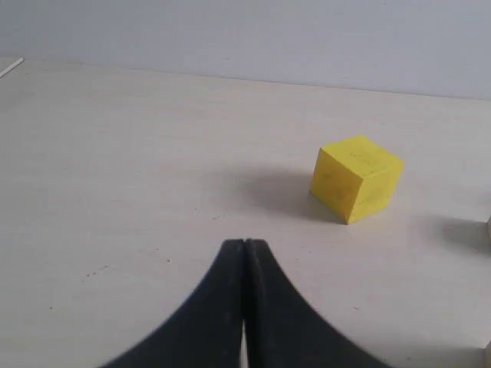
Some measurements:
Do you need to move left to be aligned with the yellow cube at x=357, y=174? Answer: no
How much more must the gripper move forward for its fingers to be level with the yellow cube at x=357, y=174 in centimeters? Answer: 22.8
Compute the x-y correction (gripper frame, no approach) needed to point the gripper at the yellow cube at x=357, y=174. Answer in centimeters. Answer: 10.4 to the right, then 5.9 down
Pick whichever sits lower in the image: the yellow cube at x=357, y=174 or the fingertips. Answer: the fingertips
